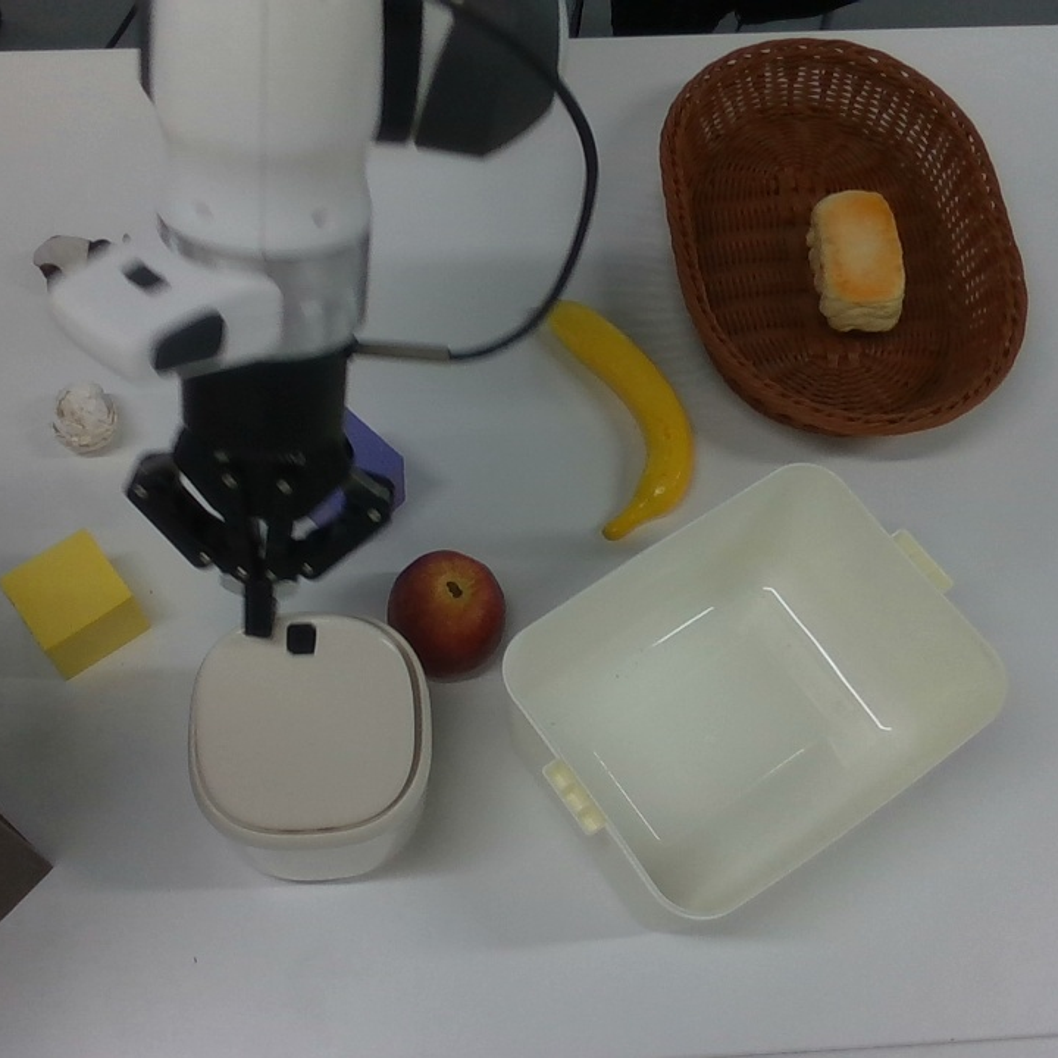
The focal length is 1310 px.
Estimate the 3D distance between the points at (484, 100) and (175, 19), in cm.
14.6
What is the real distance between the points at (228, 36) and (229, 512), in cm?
22.7
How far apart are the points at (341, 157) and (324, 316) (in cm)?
6.5
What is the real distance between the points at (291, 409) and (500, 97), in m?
0.160
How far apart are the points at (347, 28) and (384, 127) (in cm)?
11.4
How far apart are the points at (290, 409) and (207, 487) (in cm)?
7.7
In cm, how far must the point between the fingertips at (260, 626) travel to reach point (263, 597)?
3.1
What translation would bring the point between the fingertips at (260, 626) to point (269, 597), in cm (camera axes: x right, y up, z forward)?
0.8, 1.6, -2.6
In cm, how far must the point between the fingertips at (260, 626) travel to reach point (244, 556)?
5.6
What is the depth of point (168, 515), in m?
0.619
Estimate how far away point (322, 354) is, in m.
0.560
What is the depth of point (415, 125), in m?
0.579
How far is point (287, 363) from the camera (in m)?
0.551
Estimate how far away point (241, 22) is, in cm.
45.3
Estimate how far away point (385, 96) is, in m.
0.558
